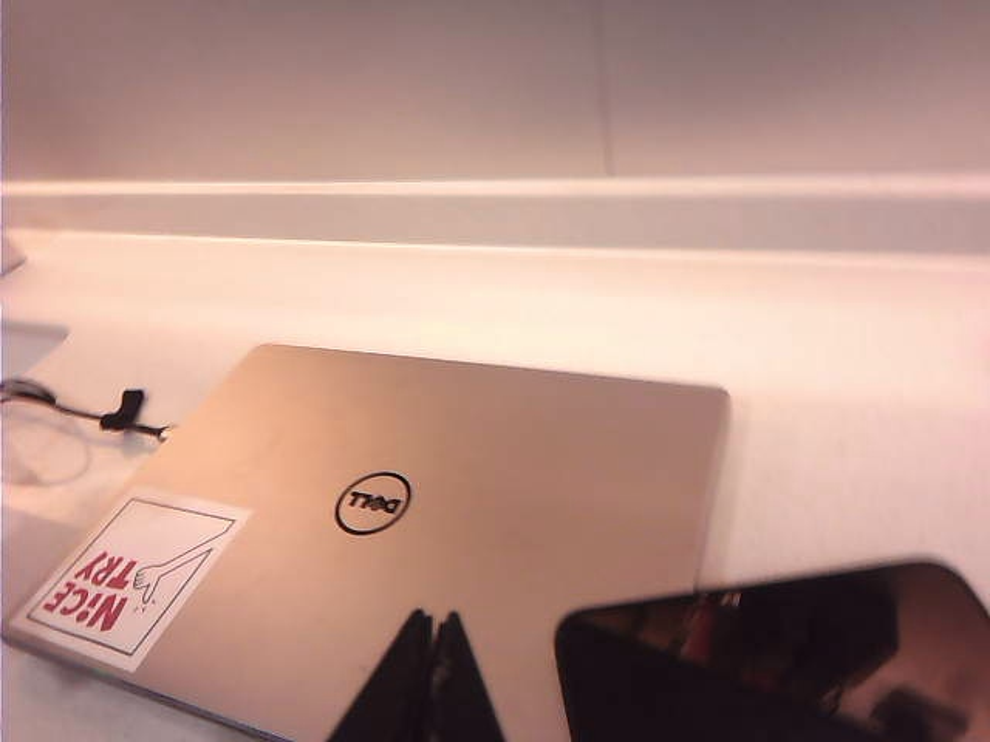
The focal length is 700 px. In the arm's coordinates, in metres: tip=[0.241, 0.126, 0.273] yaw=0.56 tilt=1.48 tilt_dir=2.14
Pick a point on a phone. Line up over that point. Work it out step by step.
Phone: at (781, 657)
Where the gripper would land: below the image
Gap right in the image ≈ 0.084 m
Gap up in the image ≈ 0.100 m
Image right, in the arm's axes = (cos(yaw), sin(yaw)) = (cos(0.56), sin(0.56)) = (0.847, 0.531)
Image up, in the arm's axes = (-sin(yaw), cos(yaw)) = (-0.531, 0.847)
Move = gap right * image right + gap up * image up = 0.084 * (0.847, 0.531) + 0.100 * (-0.531, 0.847) = (0.018, 0.129) m
New position = tip + move = (0.241, 0.126) + (0.018, 0.129) = (0.259, 0.255) m
Length of the move = sqrt(0.018^2 + 0.129^2) = 0.130 m
Already lined up (within 0.02 m)? 0.130 >= 0.02, so no
